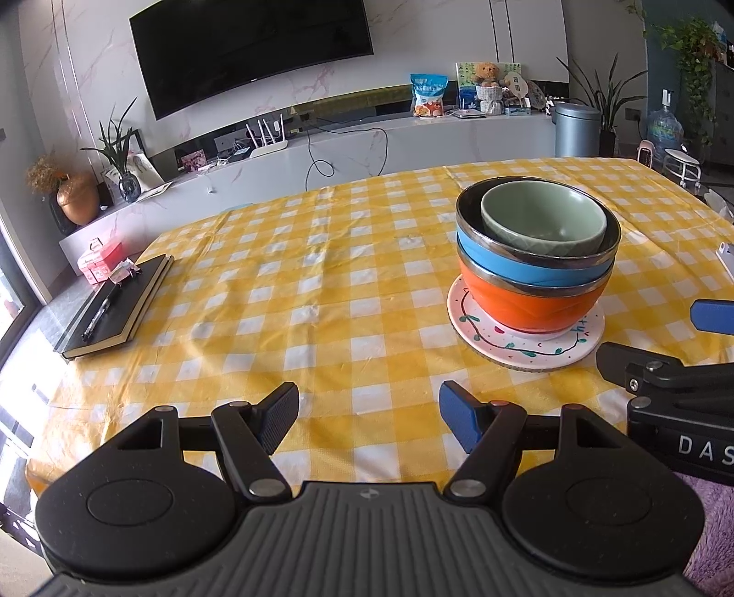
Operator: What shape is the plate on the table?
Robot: The plate is round.
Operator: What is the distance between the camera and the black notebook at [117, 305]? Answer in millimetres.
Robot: 406 millimetres.
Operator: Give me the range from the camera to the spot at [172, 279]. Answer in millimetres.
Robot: 473 millimetres.
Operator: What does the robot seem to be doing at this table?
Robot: It seems to be stacking or unstacking bowls on a plate.
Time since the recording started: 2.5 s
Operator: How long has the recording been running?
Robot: 2.5 seconds
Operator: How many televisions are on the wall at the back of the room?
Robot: There is one television on the wall.
